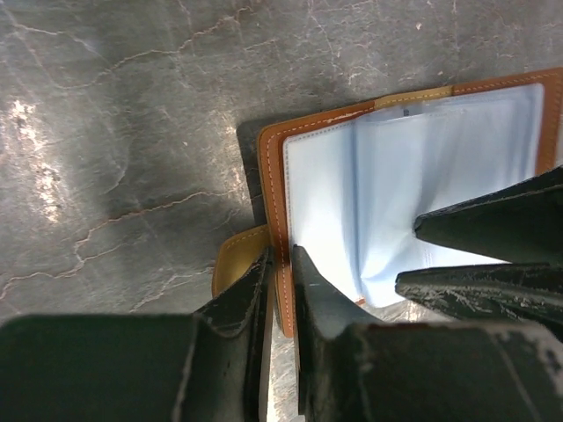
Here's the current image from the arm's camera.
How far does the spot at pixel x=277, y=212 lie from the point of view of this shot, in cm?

14.3cm

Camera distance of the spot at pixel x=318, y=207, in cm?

15.2cm

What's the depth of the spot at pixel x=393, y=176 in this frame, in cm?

16.0cm

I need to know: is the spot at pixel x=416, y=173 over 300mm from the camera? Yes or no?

No

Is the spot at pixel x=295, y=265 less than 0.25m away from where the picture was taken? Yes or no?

Yes

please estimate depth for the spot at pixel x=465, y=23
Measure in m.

0.166m

